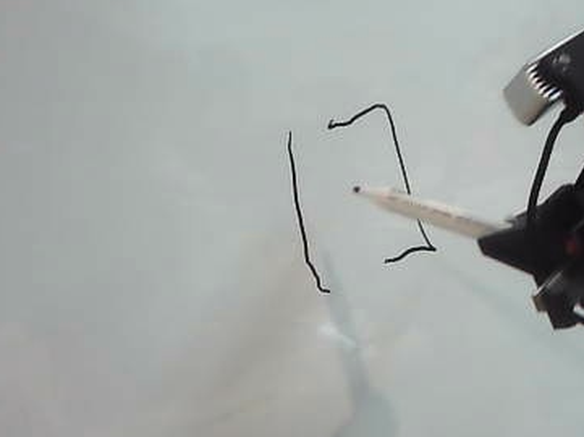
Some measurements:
How far into the scene is the pen near [432, 212], counting from the camera?
About 0.460 m.
How far from the camera would you say the point at [167, 83] is?
About 0.486 m.
What distance is the point at [279, 8] from the camera at?
About 0.510 m.
Camera distance of the point at [258, 434]?
About 0.522 m.
Distance of the point at [350, 348] from the lens?
About 0.545 m.
Check if the point at [533, 364] is closer to camera than the point at [18, 60]. Return a boolean.
False
Guess how far the point at [442, 238] is from the lens.
About 0.570 m.
